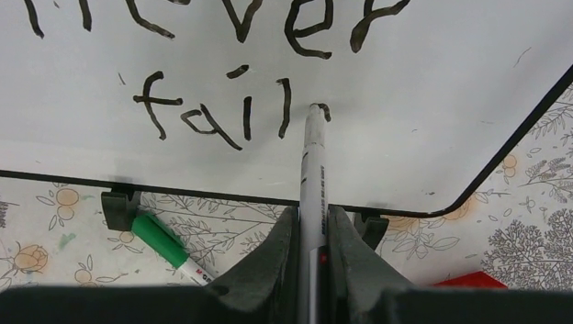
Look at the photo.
The spot at pixel column 117, row 66 has a depth from the camera of 16.8 cm.
The whiteboard at pixel column 474, row 36 has a depth from the camera of 14.7 cm.
The spot at pixel column 425, row 151 has a depth from the camera of 20.2 cm.
The grey marker at pixel column 313, row 173 has a depth from the camera of 14.6 cm.
The spot at pixel column 425, row 130 has a depth from the camera of 18.9 cm.
The spot at pixel column 295, row 213 has a depth from the camera of 13.3 cm.
The real-world distance between the grey marker at pixel column 313, row 173 and the whiteboard at pixel column 474, row 36 is approximately 8.1 cm.
